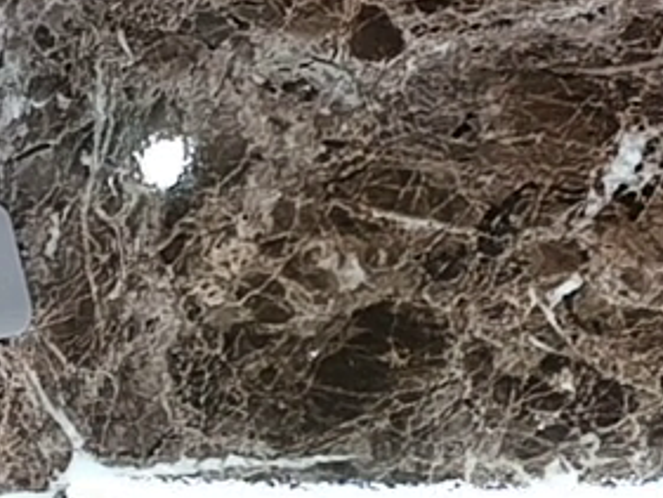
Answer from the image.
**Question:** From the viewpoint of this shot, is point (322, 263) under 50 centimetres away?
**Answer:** yes

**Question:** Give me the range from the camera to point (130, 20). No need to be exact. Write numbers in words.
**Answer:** twenty-five centimetres

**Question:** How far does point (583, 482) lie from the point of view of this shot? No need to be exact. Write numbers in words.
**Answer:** twenty-two centimetres

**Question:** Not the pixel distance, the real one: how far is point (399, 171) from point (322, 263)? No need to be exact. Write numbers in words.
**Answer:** four centimetres

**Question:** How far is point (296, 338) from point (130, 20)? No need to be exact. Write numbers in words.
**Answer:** twelve centimetres

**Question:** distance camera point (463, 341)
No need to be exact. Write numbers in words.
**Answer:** twenty-two centimetres

